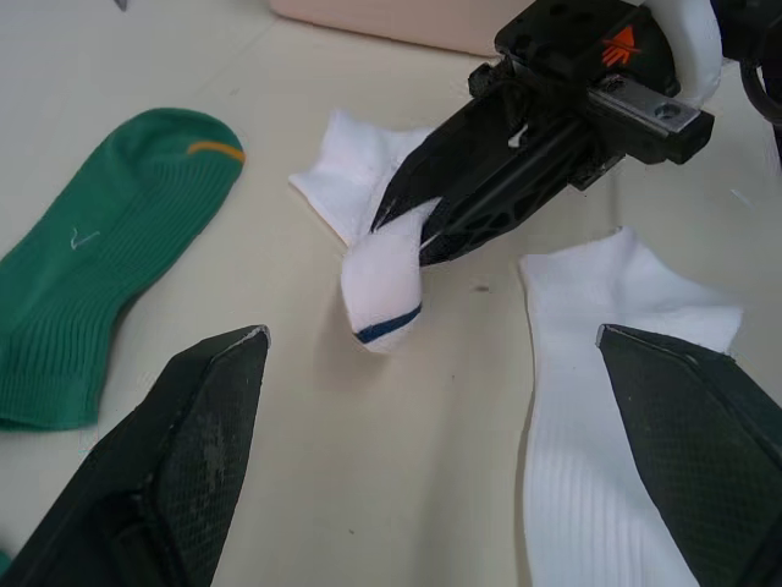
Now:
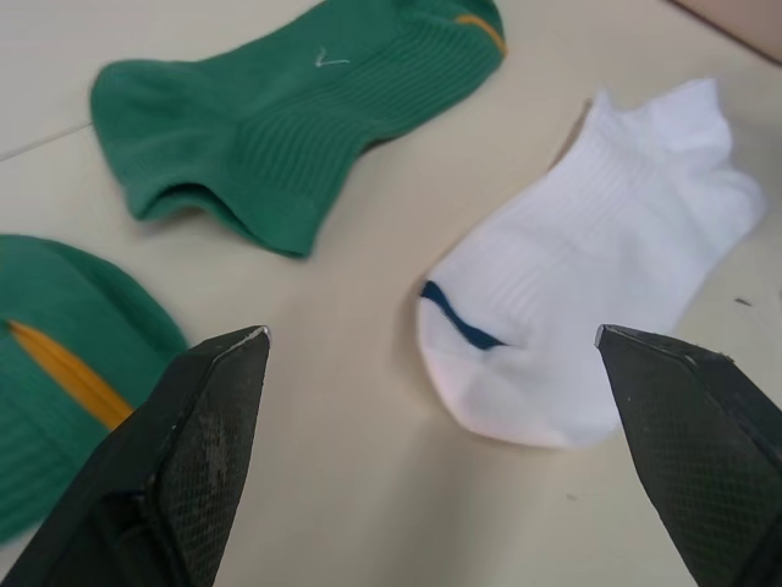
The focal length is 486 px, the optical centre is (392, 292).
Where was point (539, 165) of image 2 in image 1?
[288, 248]
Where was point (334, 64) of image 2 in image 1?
[88, 240]
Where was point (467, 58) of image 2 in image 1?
[207, 179]
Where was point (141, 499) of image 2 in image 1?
on the gripper
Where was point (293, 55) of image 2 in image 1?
[50, 248]
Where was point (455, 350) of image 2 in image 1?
hidden
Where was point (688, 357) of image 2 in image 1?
on the gripper
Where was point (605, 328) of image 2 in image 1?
on the gripper
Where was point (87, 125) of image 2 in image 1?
out of view
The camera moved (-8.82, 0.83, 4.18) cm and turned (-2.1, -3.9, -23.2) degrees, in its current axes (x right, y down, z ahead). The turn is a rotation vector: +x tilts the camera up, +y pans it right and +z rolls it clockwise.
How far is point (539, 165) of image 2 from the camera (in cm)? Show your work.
Same point in image 1: (288, 248)
Lens distortion: small
Corrected for the turn = (288, 248) rotated by (2.1, 3.9, 23.2) degrees = (350, 200)
Disparity in x = 350 − 539 = -189 px
Pixels from centre = 350 − 392 = -42 px
Depth = (focal length × move right − pixels from centre × move ahead) ÷ disparity = (486 × (-8.82) − (-42) × 4.18) ÷ (-189) = (-4286.52 − (-175.56)) ÷ (-189) = -4110.96 ÷ (-189) = 21.8 cm
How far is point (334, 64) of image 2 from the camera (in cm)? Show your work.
Same point in image 1: (88, 240)
Lens distortion: small
Corrected for the turn = (88, 240) rotated by (2.1, 3.9, 23.2) degrees = (176, 118)
Disparity in x = 176 − 334 = -158 px
Pixels from centre = 176 − 392 = -216 px
Depth = (focal length × move right − pixels from centre × move ahead) ÷ disparity = (486 × (-8.82) − (-216) × 4.18) ÷ (-158) = (-4286.52 − (-902.88)) ÷ (-158) = -3383.64 ÷ (-158) = 21.4 cm
